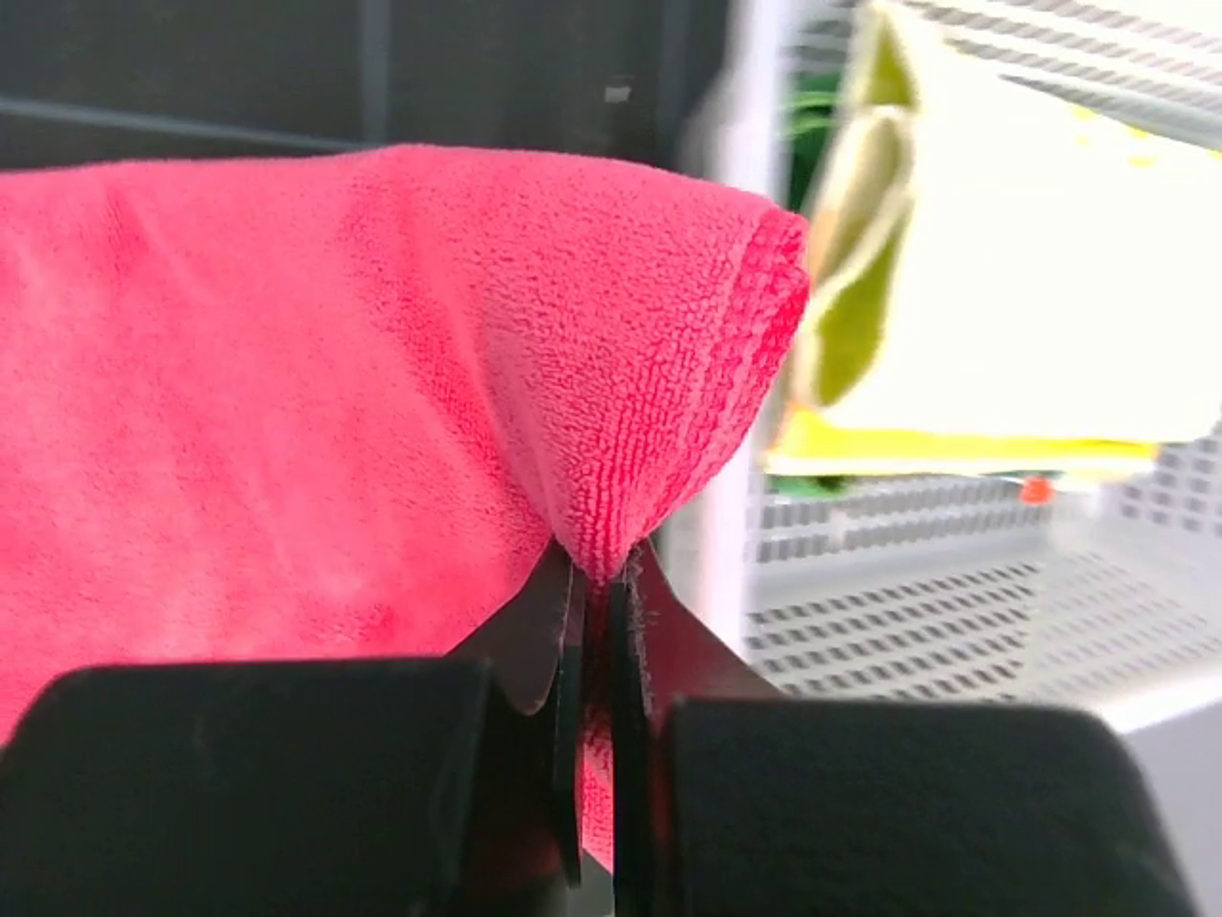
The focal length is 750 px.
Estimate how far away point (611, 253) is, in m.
0.122
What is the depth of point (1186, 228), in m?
0.301
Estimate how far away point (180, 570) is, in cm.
18.9
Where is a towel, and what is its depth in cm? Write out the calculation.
Position in the image: (1012, 253)
Edge pixels: (1004, 435), (1024, 86)
Span in the image = sqrt((1024 - 1004)**2 + (435 - 86)**2) = 350 px
True span ~ 12.3 cm
Distance from the camera = focal length * true span / span in the image = 750 * 12.3 / 350 = 26.4 cm
